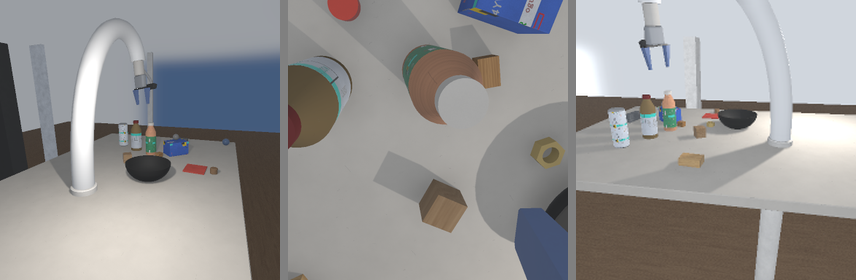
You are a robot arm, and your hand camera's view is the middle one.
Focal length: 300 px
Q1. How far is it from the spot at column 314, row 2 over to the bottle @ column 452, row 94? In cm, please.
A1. 20.5 cm

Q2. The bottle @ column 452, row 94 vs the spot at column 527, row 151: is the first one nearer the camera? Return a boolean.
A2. true

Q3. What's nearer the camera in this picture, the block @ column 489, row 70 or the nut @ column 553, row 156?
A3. the block

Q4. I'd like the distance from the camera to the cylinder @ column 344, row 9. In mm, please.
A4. 268 mm

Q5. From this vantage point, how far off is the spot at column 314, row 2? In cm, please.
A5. 28.8 cm

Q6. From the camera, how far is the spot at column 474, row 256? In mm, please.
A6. 422 mm

